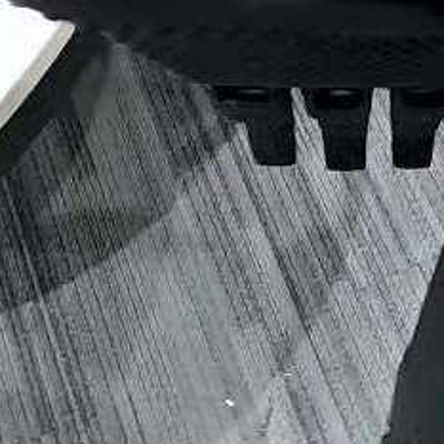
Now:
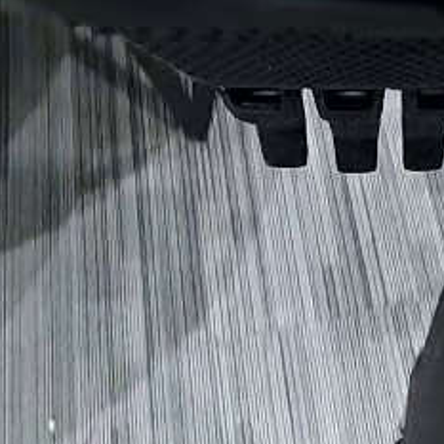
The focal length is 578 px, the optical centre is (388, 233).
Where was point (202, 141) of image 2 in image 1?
hidden
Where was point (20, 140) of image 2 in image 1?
[96, 131]
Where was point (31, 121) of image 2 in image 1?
[100, 109]
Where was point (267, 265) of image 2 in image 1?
[389, 203]
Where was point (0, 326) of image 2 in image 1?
[143, 321]
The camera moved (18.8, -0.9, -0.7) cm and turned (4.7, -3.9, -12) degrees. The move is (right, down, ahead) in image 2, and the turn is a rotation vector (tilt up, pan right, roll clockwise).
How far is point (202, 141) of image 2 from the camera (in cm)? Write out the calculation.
Match in image 1: hidden, so can't triangulate
Depth ≈ 71.9 cm
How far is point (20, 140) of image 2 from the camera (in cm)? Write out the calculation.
Match in image 1: (96, 131)
Lens distortion: small
With the camera's turn undone = (96, 131) rotated by (-4.7, 3.9, 12) degrees = (169, 130)
Disparity in x = 169 - 20 = 149 px
Pixels from centre = 169 - 388 = -219 px
Depth = (focal length · move right - pixels from centre · move ahead) / disparity = (578 · 18.8 - (-219) · (-0.7)) / 149 = (10866.4 - 153.3) / 149 = 10713.1 / 149 = 71.9 cm
